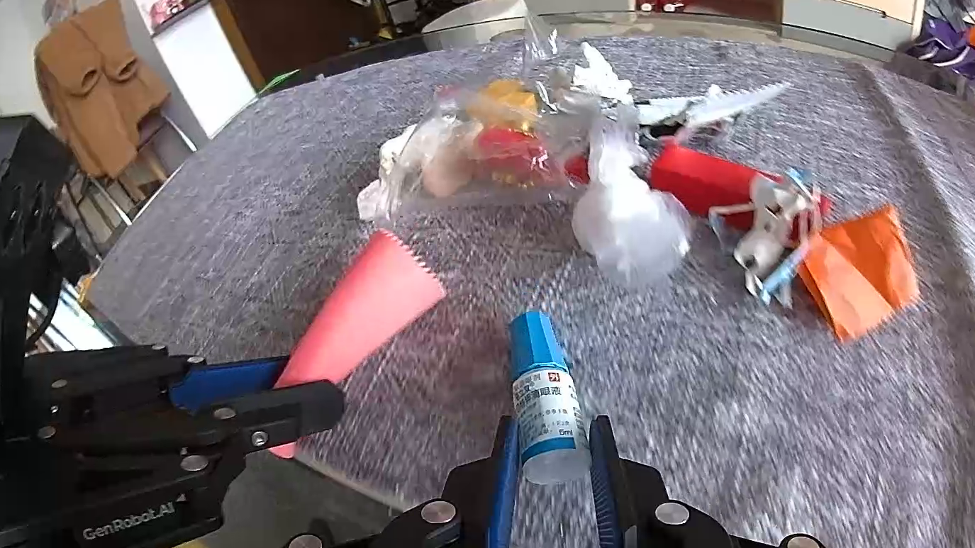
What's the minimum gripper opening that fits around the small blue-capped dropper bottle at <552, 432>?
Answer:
0.7 inches.
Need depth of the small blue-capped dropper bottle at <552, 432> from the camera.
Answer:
4.5 inches.
